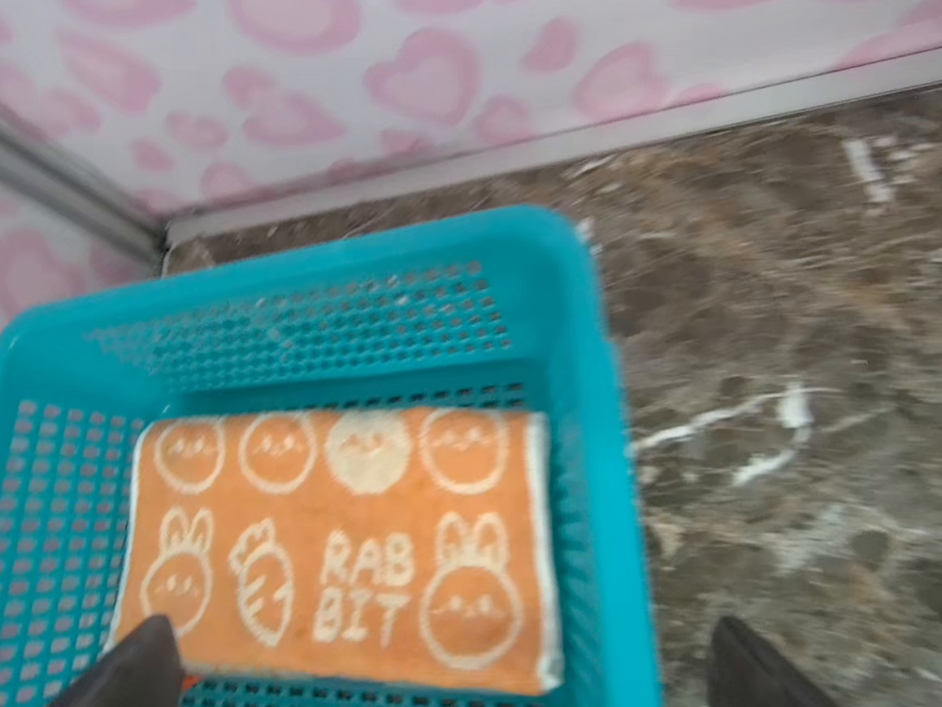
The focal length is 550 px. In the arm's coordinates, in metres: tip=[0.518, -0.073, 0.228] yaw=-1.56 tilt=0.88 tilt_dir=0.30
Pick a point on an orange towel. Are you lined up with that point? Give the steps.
Orange towel: at (340, 542)
Spot straight below the gripper: (554, 595)
Offset right in the picture ≈ -0.112 m
Offset up in the picture ≈ 0.023 m
Picture right, in the arm's axes = (cos(yaw), sin(yaw)) = (cos(-1.56), sin(-1.56)) = (0.011, -1.000)
Picture up, in the arm's axes = (-sin(yaw), cos(yaw)) = (1.000, 0.011)
Move = offset right × picture right + offset up × picture up = -0.112 × (0.011, -1.000) + 0.023 × (1.000, 0.011) = (0.022, 0.112) m
Target = tip + move = (0.518, -0.073) + (0.022, 0.112) = (0.540, 0.039) m
Length of the move = √(0.022² + 0.112²) = 0.114 m
Lined up (within 0.02 m)? 0.114 ≥ 0.02, so no
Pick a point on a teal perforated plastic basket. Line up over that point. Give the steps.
Teal perforated plastic basket: at (454, 311)
Spot straight below the gripper: (554, 595)
Offset right in the picture ≈ -0.040 m
Offset up in the picture ≈ 0.127 m
Picture right, in the arm's axes = (cos(yaw), sin(yaw)) = (cos(-1.56), sin(-1.56)) = (0.011, -1.000)
Picture up, in the arm's axes = (-sin(yaw), cos(yaw)) = (1.000, 0.011)
Move = offset right × picture right + offset up × picture up = -0.040 × (0.011, -1.000) + 0.127 × (1.000, 0.011) = (0.127, 0.041) m
Target = tip + move = (0.518, -0.073) + (0.127, 0.041) = (0.645, -0.032) m
Length of the move = √(0.127² + 0.041²) = 0.133 m
Lined up to begin with (within 0.02 m)? 0.133 ≥ 0.02, so no
